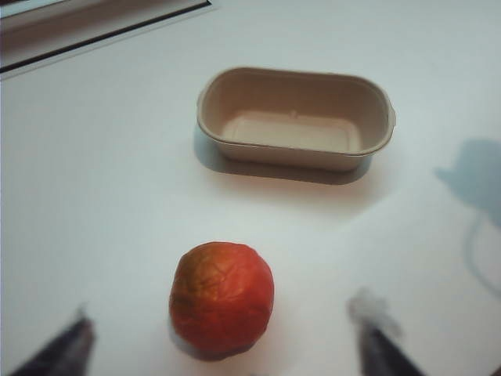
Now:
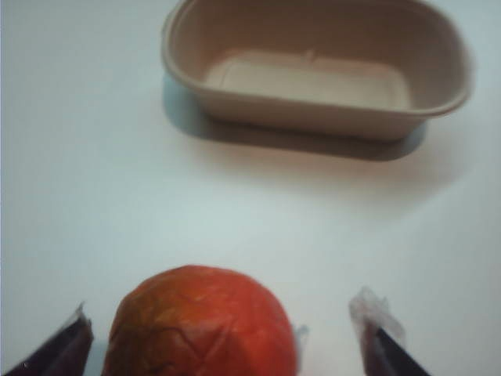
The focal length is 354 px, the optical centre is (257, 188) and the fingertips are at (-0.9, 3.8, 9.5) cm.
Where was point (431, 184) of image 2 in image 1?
[369, 200]
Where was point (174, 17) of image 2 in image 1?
[205, 92]
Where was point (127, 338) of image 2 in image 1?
[188, 270]
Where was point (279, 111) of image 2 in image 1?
[271, 153]
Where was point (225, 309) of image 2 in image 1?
[236, 256]
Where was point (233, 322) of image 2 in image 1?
[240, 262]
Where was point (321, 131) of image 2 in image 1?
[299, 165]
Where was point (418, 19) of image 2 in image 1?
[362, 89]
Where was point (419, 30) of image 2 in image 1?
[363, 96]
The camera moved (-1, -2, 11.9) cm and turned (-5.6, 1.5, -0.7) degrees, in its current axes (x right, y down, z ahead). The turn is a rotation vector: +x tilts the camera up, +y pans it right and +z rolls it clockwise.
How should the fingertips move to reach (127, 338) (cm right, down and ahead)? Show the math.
Match in image 1: (188, 270)
Lens distortion: small
With the camera's turn undone = (188, 270) rotated by (5.6, -1.5, 0.7) degrees = (179, 234)
Parallax in y = 234 − 338 = -104 px
Pixels from centre = 234 − 188 = 46 px
Depth = (focal length × move down − pixels from centre × move ahead) ÷ parallax = (354 × (-2) − 46 × 11.9) ÷ (-104) = (-708 − 547.4) ÷ (-104) = -1255.4 ÷ (-104) = 12.1 cm
Right of the camera = (x − centre x) × depth ÷ focal length = (127 − 257) × 12.1 ÷ 354 = -4.4 cm
Down from the camera = (y − centre y) × depth ÷ focal length = (338 − 188) × 12.1 ÷ 354 = 5.1 cm
From the fingertips = (right, down, depth) − fingertips = (-4.4, 5.1, 12.1) − (-0.9, 3.8, 9.5) = (-3.5, 1.3, 2.6) cm
Would closing now pinch that exact spot? no
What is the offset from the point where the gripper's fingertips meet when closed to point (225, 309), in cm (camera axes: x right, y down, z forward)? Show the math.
Match in image 1: (236, 256)
Lens distortion: small
With the camera's turn undone = (236, 256) rotated by (5.6, -1.5, 0.7) degrees = (226, 220)
Parallax in y = 220 − 309 = -89 px
Pixels from centre = 220 − 188 = 32 px
Depth = (focal length × move down − pixels from centre × move ahead) ÷ parallax = (354 × (-2) − 32 × 11.9) ÷ (-89) = (-708 − 380.8) ÷ (-89) = -1088.8 ÷ (-89) = 12.2 cm
Right of the camera = (x − centre x) × depth ÷ focal length = (225 − 257) × 12.2 ÷ 354 = -1.1 cm
Down from the camera = (y − centre y) × depth ÷ focal length = (309 − 188) × 12.2 ÷ 354 = 4.2 cm
From the fingertips = (right, down, depth) − fingertips = (-1.1, 4.2, 12.2) − (-0.9, 3.8, 9.5) = (-0.2, 0.4, 2.7) cm
Would closing now pinch that exact spot? no
